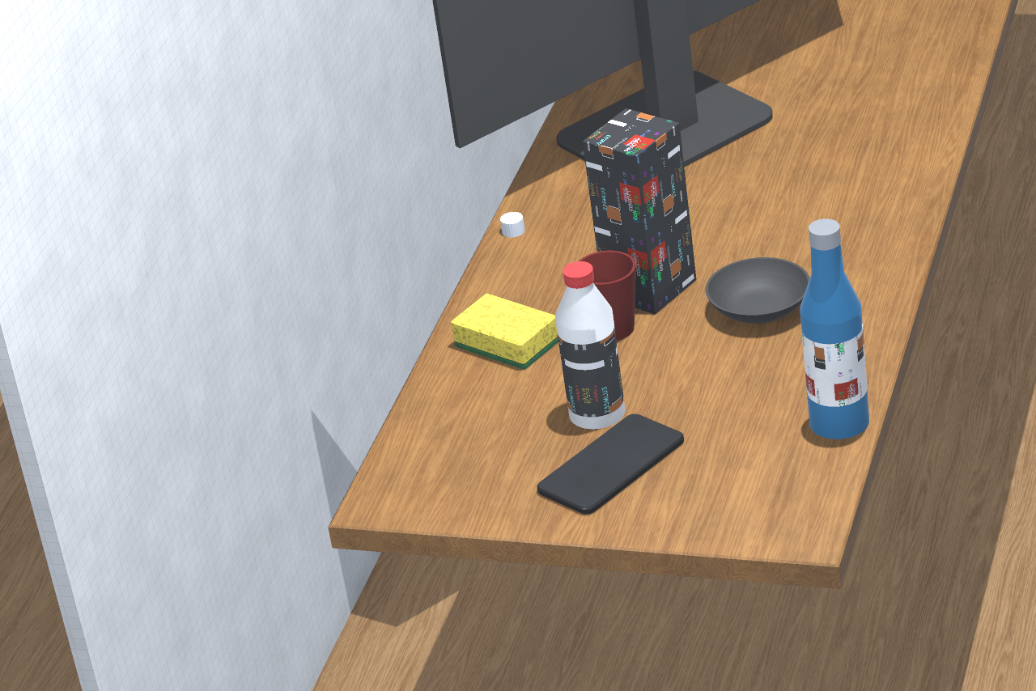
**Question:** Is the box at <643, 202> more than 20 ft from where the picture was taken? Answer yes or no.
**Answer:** No.

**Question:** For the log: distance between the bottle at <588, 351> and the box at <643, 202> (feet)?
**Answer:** In the real scene, the bottle at <588, 351> and the box at <643, 202> are separated by 0.7 ft, point to point.

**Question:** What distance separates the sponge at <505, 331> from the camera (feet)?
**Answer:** Measured from the camera, the sponge at <505, 331> is 10.1 ft away.

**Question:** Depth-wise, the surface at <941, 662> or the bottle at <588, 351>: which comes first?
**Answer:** Out of the surface at <941, 662> and the bottle at <588, 351>, closest to the camera is the bottle at <588, 351>.

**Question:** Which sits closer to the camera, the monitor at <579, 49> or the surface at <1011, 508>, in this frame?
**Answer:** Looking at the monitor at <579, 49> and the surface at <1011, 508>, what sits nearer the lens is the monitor at <579, 49>.

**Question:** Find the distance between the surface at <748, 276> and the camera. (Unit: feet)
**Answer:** Along the camera's viewing axis, the surface at <748, 276> is 10.4 ft out.

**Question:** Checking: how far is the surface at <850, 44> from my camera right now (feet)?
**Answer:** The estimated depth of the surface at <850, 44> from the camera is 11.8 ft.

